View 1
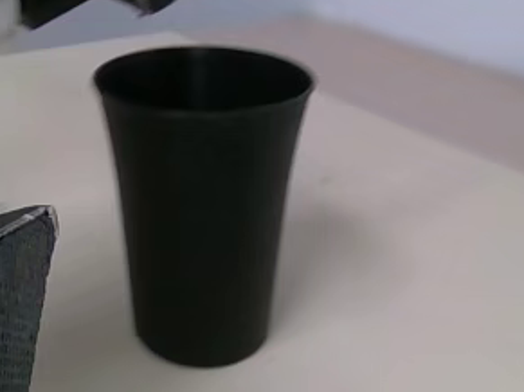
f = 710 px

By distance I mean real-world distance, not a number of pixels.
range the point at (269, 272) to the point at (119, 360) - 7.4cm
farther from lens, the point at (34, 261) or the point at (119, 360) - the point at (119, 360)
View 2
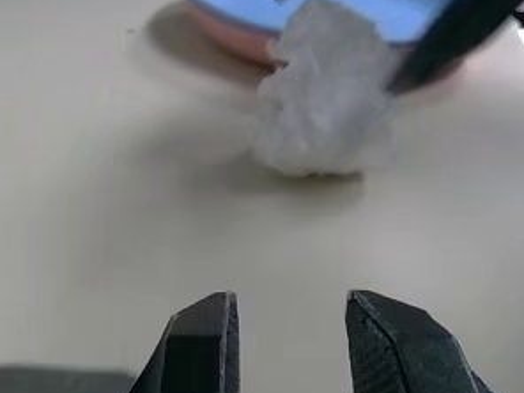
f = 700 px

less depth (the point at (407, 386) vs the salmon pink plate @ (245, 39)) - the point at (407, 386)
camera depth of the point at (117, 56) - 39.5cm
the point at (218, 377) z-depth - 7.1cm
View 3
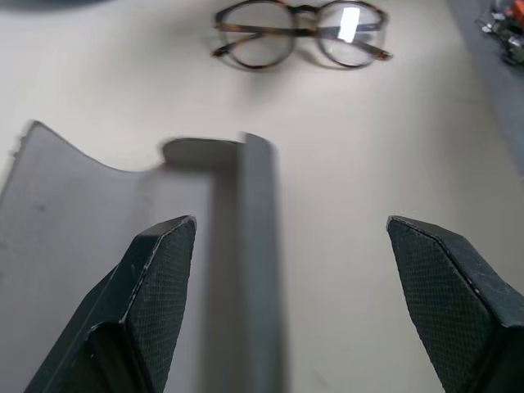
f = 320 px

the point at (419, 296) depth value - 8.3cm
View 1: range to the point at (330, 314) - 31.9cm
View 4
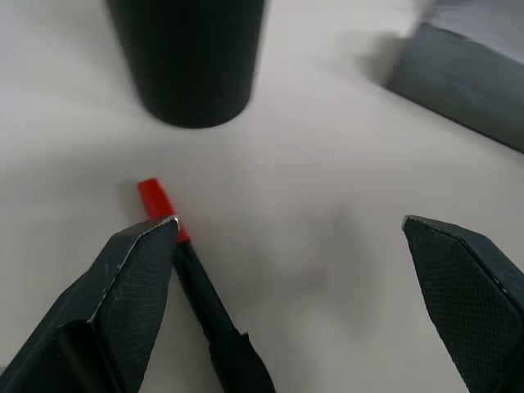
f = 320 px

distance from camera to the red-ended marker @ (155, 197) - 13.0cm
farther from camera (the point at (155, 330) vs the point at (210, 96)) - the point at (210, 96)
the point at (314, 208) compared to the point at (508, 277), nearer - the point at (508, 277)
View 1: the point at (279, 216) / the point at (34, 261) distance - 17.5cm
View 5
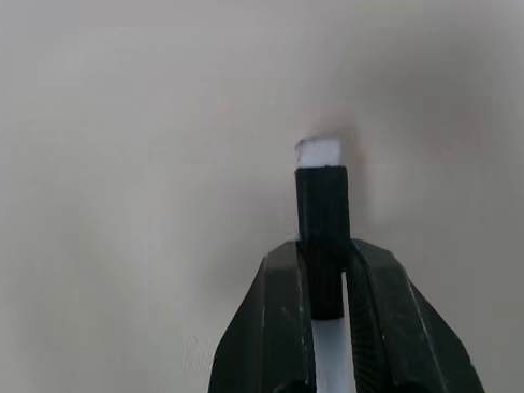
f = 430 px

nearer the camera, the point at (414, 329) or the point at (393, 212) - the point at (414, 329)
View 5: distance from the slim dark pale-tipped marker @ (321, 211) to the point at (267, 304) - 3.0cm
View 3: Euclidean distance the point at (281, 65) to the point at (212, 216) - 12.8cm
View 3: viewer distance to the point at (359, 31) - 25.2cm
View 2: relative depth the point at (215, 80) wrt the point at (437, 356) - 30.1cm
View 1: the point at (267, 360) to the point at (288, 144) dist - 9.8cm
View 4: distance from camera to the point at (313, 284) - 12.1cm
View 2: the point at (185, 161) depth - 30.0cm
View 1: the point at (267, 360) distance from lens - 29.2cm
